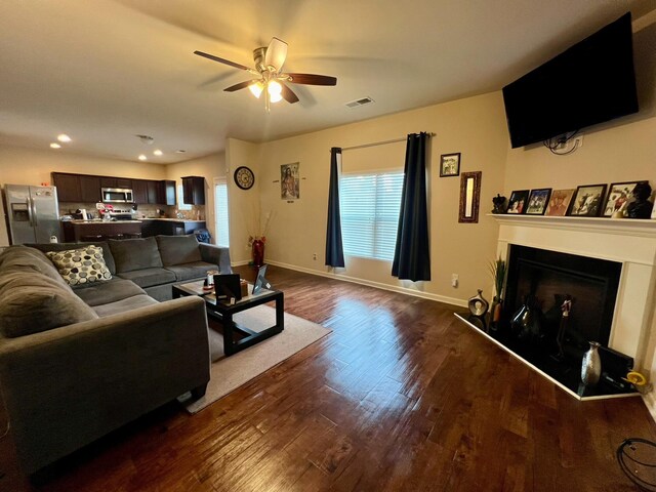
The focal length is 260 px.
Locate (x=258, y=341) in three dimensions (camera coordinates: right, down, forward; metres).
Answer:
(-0.65, 0.90, 2.46)

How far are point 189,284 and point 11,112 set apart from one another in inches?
156

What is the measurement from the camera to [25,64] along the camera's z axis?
2.50m

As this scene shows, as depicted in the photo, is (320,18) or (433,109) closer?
(320,18)

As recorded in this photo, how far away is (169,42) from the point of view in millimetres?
2205

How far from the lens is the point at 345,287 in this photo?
4.25 metres

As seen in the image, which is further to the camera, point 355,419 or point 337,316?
point 337,316

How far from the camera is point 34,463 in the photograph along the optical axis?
1139mm

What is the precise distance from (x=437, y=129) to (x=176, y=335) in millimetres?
3651

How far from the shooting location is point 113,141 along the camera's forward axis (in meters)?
5.52

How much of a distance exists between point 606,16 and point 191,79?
3.61 metres

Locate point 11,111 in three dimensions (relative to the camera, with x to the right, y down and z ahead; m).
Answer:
(-4.50, -1.92, 3.73)

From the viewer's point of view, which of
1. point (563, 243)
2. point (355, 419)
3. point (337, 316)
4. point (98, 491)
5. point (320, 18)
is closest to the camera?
point (98, 491)

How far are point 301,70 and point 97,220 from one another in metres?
6.56

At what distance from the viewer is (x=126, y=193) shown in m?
7.43

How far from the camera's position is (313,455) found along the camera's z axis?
1377 millimetres

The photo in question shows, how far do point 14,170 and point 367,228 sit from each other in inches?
311

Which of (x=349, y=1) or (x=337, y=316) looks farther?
(x=337, y=316)

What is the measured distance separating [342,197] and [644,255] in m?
3.47

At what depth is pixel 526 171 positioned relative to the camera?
2768mm

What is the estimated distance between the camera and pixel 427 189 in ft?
11.8

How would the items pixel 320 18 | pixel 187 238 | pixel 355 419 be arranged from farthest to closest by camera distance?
pixel 187 238
pixel 320 18
pixel 355 419

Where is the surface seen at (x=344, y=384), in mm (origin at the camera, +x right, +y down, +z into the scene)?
(125, 1024, 1930)
